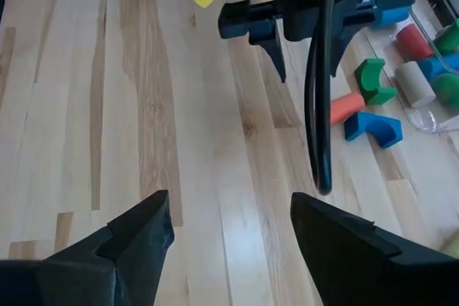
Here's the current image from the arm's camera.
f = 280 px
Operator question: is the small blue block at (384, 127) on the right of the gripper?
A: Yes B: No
A

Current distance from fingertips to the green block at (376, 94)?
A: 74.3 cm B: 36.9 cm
B

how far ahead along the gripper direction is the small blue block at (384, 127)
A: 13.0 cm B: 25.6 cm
B

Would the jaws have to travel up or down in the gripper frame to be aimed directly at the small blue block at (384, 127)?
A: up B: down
B

